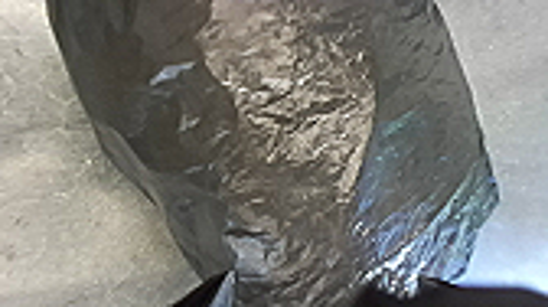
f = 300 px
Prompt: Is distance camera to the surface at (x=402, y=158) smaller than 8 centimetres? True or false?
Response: false

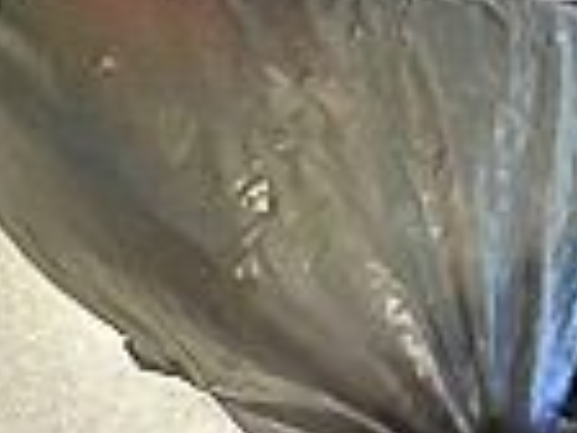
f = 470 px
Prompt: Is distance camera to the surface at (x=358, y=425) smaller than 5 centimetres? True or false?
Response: false

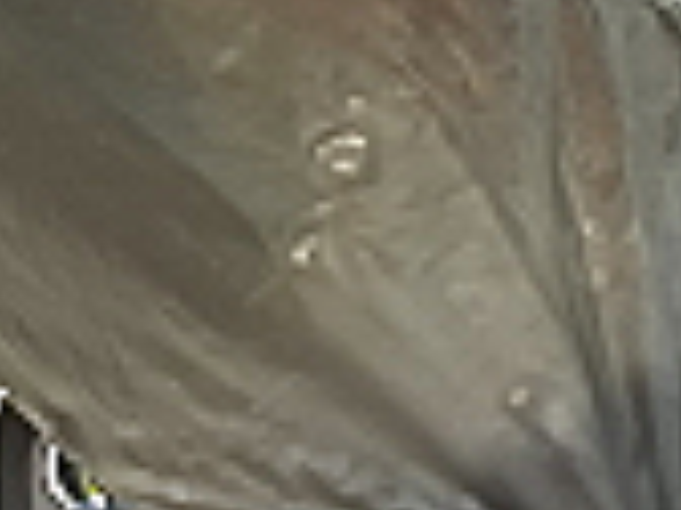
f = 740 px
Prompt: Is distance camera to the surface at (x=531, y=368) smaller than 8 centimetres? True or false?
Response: false

